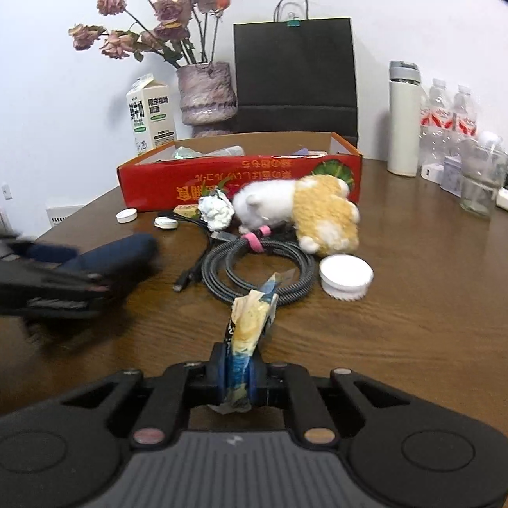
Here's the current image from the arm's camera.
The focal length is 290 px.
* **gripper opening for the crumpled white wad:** 3.5 centimeters
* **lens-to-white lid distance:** 20.6 centimeters
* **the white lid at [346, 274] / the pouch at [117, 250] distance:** 18.4 centimeters
